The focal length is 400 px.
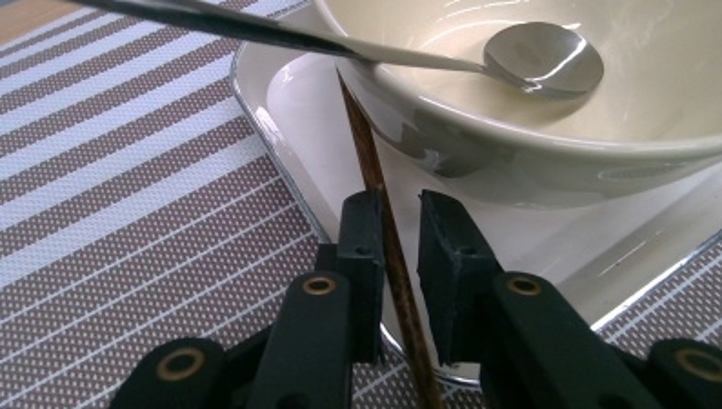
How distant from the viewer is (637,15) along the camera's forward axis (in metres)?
0.130

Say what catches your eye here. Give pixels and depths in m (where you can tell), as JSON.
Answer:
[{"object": "metal spoon", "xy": [542, 59], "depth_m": 0.139}, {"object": "brown chopstick", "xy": [391, 244]}]

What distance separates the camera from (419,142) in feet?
0.297

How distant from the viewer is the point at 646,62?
12.8 cm

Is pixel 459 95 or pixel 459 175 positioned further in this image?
pixel 459 95

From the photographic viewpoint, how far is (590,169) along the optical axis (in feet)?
0.247

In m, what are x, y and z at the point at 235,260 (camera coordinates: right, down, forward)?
(-0.042, 0.019, 0.132)

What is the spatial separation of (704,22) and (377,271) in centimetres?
12.2

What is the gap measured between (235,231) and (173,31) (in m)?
0.110

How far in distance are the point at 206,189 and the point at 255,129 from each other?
0.030m

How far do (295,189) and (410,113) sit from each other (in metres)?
0.070

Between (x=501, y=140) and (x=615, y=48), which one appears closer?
(x=501, y=140)

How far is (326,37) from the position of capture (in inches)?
2.64

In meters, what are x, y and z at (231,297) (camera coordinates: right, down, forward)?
(-0.042, 0.030, 0.127)

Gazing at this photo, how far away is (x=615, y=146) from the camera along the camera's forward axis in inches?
2.63

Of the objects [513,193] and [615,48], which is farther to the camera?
[615,48]

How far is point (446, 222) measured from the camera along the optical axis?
0.278ft

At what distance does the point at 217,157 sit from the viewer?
150 millimetres
